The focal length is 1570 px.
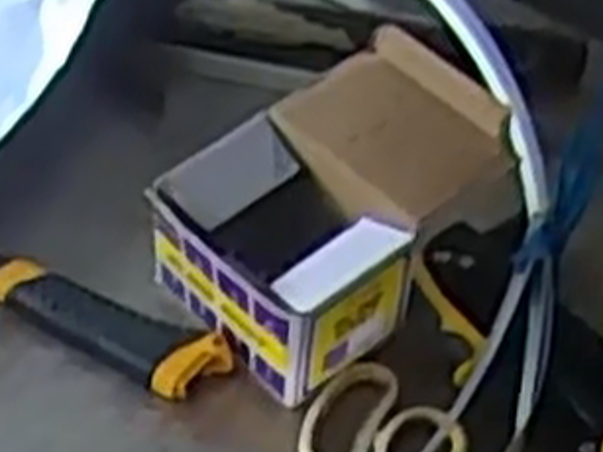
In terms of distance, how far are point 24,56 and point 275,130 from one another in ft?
0.595

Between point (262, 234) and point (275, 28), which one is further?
point (275, 28)

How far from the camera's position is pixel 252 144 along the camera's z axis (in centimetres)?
82.9

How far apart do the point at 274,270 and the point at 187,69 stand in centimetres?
20.5

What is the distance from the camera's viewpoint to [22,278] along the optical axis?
83.7 cm

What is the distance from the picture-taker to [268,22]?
968 mm

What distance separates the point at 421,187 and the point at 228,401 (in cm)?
14.7

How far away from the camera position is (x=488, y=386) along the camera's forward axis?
0.798m

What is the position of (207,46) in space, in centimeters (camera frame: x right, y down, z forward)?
(-5.8, -11.0, 96.6)

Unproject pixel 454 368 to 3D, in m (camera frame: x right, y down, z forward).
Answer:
(0.078, 0.074, 0.830)

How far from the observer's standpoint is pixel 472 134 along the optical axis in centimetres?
83.0

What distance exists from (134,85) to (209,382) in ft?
0.686

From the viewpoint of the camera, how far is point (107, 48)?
0.931m

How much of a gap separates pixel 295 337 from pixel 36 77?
0.233 meters

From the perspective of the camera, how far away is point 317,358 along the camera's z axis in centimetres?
80.1

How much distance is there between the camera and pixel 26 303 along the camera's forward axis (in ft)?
2.739

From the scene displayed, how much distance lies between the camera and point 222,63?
96.5cm

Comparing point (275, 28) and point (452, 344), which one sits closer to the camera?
point (452, 344)

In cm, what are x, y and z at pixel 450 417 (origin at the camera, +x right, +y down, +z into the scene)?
(7.3, 9.5, 79.1)

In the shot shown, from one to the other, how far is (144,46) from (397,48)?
17.1 cm
